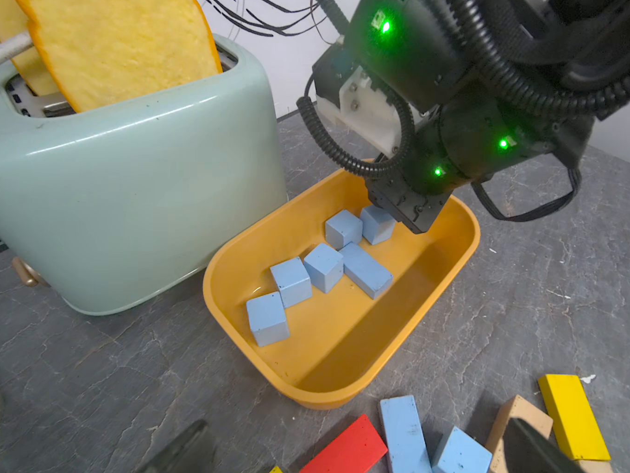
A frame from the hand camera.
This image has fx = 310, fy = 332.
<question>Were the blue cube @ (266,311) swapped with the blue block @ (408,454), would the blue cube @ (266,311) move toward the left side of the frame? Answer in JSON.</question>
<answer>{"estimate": "no"}</answer>
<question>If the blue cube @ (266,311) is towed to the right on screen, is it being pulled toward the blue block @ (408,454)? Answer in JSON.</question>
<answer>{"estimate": "yes"}</answer>
